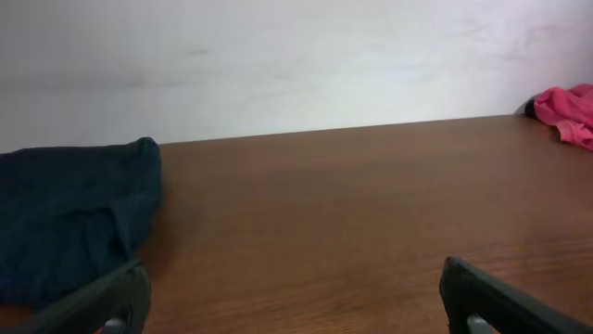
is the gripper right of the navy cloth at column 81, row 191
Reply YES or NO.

YES

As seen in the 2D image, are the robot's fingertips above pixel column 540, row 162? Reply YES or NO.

NO.

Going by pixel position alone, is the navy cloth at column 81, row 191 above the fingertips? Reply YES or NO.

YES.

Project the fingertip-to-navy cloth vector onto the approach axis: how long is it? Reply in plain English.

Looks like 24.9 cm.

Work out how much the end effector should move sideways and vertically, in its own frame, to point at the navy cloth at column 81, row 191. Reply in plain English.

It's 27.0 cm to the left and 11.8 cm down.

